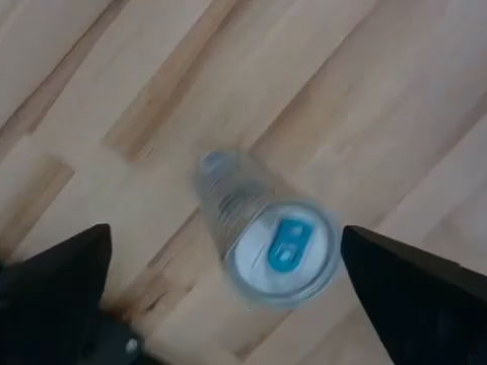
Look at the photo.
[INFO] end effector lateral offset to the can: right: 1.9cm
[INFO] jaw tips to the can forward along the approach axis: 2.5cm
